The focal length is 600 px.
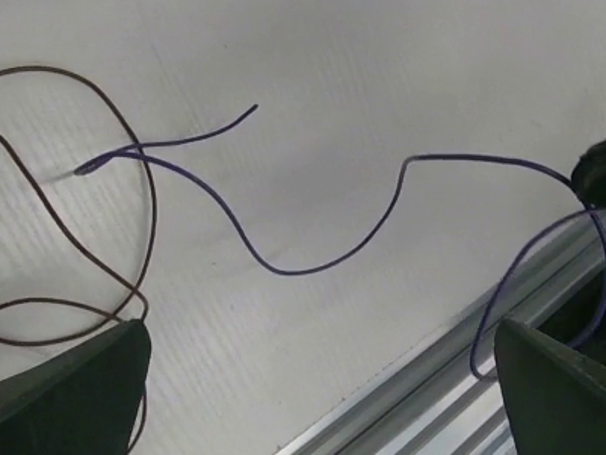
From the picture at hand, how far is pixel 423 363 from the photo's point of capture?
0.36 meters

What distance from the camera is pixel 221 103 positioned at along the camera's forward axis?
281 mm

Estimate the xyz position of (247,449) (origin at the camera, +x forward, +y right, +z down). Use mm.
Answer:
(291, -30, 112)

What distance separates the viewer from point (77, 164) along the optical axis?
24.7 centimetres

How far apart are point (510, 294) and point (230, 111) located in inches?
9.22

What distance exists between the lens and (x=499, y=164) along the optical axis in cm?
38.9

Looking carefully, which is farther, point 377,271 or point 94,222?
point 377,271

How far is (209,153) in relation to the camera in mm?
278

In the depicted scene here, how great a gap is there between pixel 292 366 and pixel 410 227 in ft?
0.35

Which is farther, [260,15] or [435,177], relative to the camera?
[435,177]

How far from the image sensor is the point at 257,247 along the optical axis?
11.50 inches

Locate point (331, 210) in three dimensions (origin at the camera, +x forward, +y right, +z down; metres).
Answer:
(0.316, 0.013, -0.008)

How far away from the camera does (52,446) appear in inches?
3.81

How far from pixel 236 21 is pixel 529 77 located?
0.721 ft

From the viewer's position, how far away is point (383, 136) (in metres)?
0.33

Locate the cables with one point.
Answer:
(153,197)

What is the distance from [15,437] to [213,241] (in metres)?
0.20
